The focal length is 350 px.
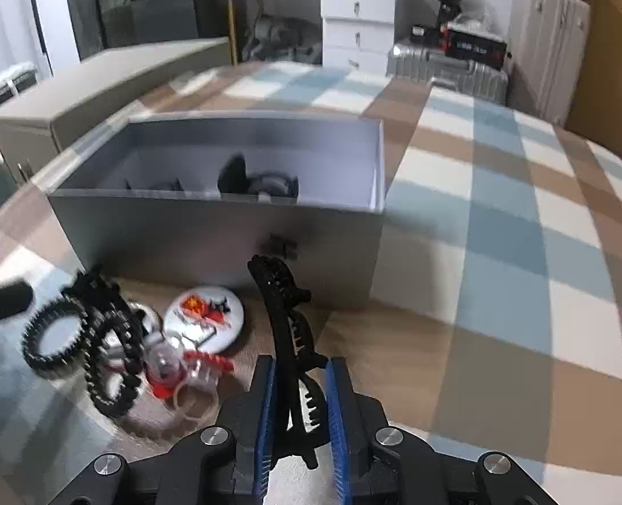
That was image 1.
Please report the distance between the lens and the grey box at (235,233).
15.9 centimetres
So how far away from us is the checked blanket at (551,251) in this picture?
22.0 centimetres
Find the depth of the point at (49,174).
29.8 centimetres
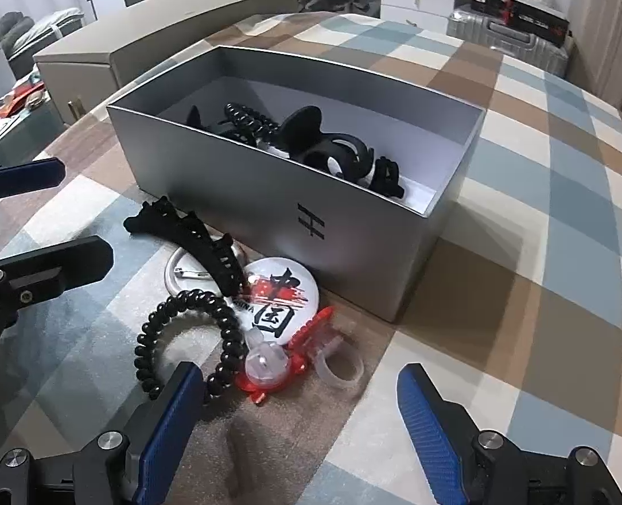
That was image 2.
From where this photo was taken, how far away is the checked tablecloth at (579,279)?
16.4 centimetres
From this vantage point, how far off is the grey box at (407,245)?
11.5 centimetres
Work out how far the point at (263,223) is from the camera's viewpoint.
15.7 centimetres
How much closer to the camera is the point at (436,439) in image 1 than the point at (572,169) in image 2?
9.9 centimetres
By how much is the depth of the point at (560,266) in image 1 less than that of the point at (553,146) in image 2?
4.3 centimetres
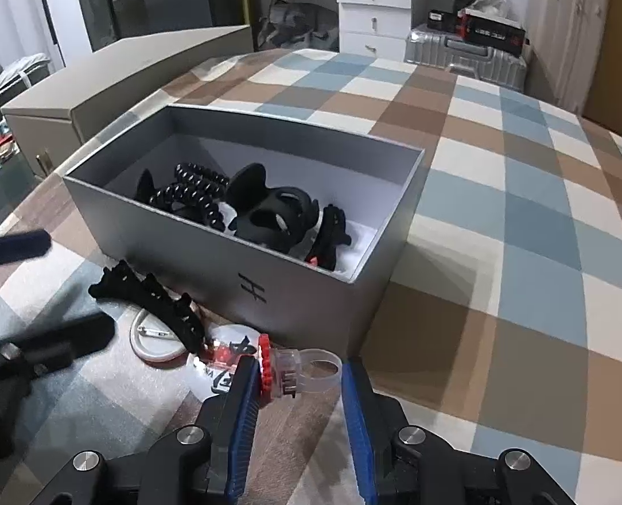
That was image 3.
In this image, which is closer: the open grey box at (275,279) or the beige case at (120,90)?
the open grey box
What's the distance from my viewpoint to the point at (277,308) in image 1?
12.2 centimetres
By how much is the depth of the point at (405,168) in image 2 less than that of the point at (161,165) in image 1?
4.3 centimetres
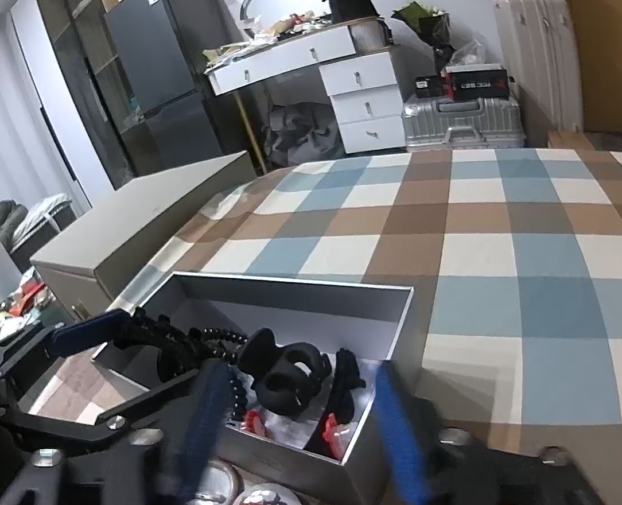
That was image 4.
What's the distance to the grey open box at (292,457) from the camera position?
11.7 centimetres
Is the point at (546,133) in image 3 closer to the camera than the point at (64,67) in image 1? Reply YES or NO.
YES
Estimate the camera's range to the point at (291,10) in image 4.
167.9 centimetres
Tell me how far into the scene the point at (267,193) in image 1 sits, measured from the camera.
21.7 centimetres
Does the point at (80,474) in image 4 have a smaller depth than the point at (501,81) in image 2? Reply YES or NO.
YES
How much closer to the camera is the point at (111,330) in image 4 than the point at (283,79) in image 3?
23.7 centimetres
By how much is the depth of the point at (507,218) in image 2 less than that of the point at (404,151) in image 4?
141.1 centimetres
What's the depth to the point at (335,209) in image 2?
12.3 centimetres
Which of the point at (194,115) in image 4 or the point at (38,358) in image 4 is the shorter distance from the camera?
the point at (38,358) in image 4
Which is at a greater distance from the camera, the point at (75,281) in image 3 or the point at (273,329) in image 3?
the point at (75,281) in image 3
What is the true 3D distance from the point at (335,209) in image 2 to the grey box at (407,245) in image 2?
2.8 centimetres
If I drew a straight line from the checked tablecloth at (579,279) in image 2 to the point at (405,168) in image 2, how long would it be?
12.6 centimetres
